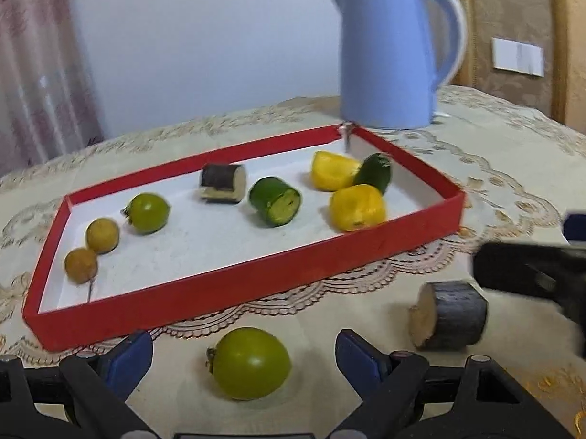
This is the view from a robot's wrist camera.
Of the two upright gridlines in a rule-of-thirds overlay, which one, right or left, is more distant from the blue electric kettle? left
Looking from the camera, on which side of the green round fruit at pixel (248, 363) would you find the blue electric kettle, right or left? right
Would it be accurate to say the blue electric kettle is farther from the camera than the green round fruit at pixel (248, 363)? yes
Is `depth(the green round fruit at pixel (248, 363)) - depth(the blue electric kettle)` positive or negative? negative
